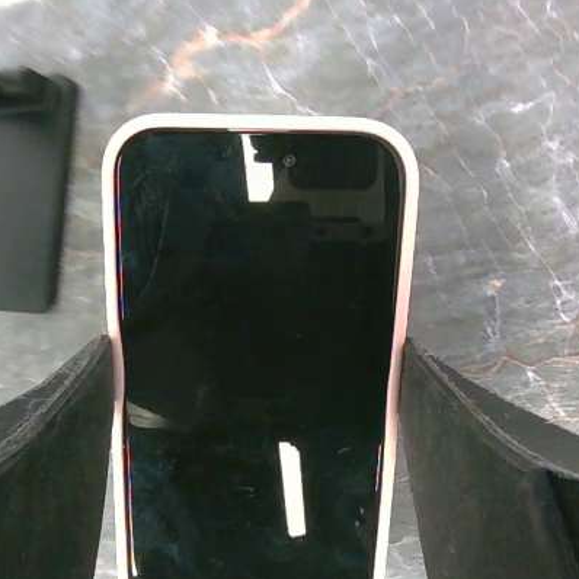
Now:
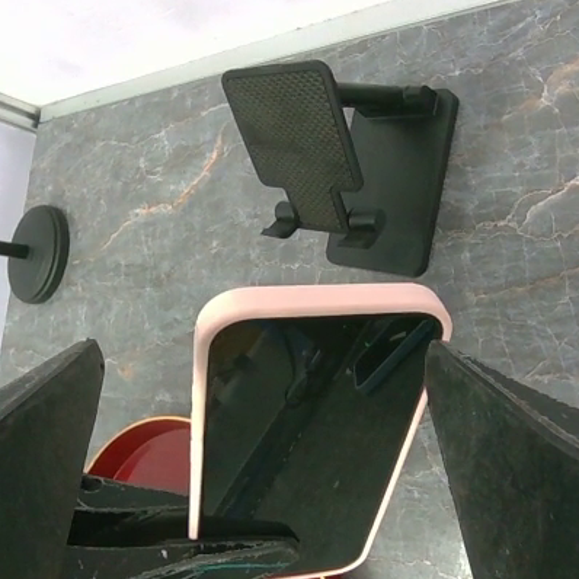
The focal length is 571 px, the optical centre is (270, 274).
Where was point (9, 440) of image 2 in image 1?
on the gripper
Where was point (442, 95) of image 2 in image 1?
[58, 82]
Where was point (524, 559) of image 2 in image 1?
on the gripper
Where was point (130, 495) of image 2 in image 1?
moved
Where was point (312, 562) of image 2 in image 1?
moved
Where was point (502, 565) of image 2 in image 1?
on the gripper
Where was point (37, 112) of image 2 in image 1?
out of view
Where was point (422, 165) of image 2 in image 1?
[41, 170]
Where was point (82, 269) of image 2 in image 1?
out of view
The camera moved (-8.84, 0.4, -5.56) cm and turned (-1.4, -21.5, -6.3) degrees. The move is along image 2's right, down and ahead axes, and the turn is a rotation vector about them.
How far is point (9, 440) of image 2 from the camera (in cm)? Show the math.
Match in image 1: it moves with the camera, so can't triangulate
Depth: about 9.6 cm
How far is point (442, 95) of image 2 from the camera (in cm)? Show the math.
Match in image 1: (58, 82)
Lens distortion: small
With the camera's turn undone = (58, 82) rotated by (1.4, 21.5, 6.3) degrees = (302, 68)
Shift in x = 302 - 442 = -140 px
Pixels from centre = 302 - 270 = 32 px
Depth = (focal length * move right - pixels from centre * move ahead) / shift = (571 * (-8.84) - 32 * (-5.56)) / (-140) = (-5047.64 - (-177.92)) / (-140) = -4869.72 / (-140) = 34.8 cm
